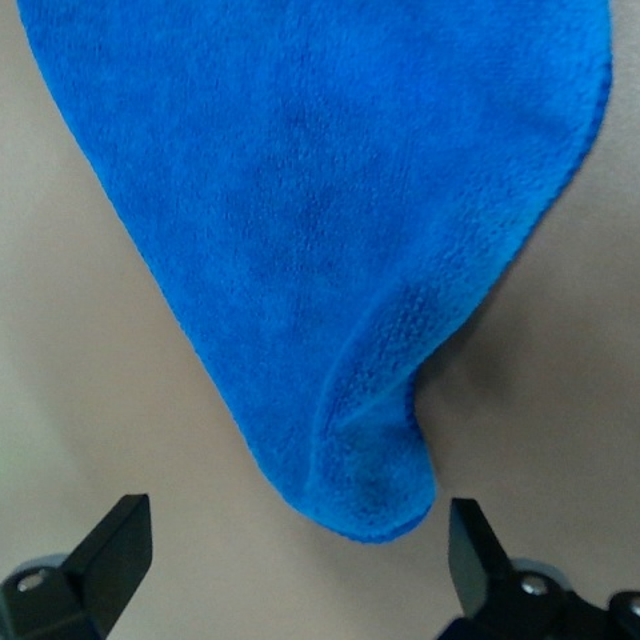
[request] How big is the sideways gap from the hand to the blue towel at pixel x=326, y=172, and which way (centimetres)?
[reply] right by 0.7 centimeters
[request] How far is the blue towel at pixel x=326, y=172 from where the picture was taken (centimetres)?
[reply] about 17.2 centimeters
